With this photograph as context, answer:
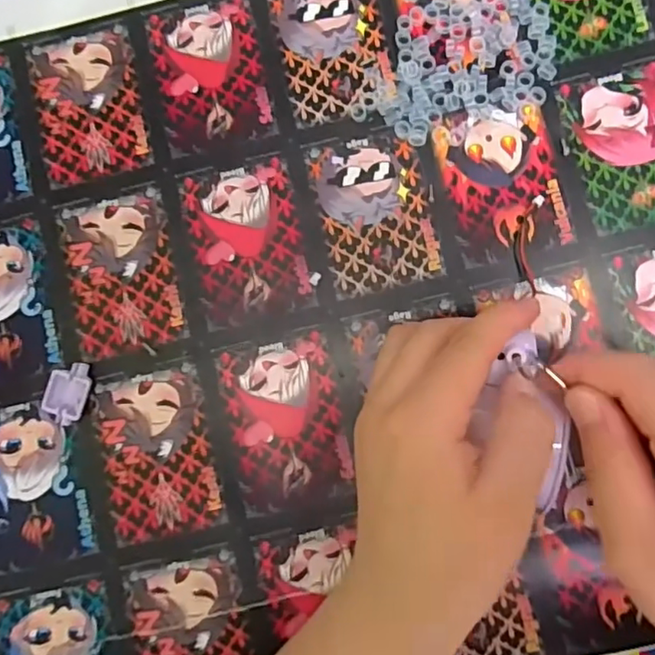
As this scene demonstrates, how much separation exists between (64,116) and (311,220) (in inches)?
5.67

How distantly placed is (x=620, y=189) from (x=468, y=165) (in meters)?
0.076

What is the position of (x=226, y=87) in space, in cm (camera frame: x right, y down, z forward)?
(-5.3, -12.8, 30.6)

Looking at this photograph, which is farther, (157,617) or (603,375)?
(157,617)

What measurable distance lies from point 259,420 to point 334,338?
5.4cm

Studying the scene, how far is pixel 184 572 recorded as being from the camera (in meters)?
0.312

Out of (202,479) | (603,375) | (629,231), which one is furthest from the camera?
(202,479)

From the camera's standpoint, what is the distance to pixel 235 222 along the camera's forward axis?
12.01 inches

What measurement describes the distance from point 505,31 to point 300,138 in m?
0.120

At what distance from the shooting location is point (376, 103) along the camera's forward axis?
0.973 feet

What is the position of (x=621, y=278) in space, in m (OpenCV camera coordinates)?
(0.145, -0.026, 0.281)

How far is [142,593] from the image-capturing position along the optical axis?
1.030 feet

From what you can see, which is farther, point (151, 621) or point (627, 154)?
point (151, 621)

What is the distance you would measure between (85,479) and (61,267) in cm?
10.8

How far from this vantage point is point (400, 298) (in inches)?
11.80

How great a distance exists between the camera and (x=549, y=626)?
0.942 feet

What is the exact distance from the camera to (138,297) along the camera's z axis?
31.3cm

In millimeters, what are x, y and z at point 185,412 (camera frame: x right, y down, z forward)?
(-69, 39, 309)

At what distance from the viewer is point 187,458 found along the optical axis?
1.018ft

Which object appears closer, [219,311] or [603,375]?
[603,375]

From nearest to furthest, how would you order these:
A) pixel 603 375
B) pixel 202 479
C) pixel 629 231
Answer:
pixel 603 375 → pixel 629 231 → pixel 202 479

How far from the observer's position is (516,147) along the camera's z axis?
11.39 inches

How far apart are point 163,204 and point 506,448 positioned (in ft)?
0.676
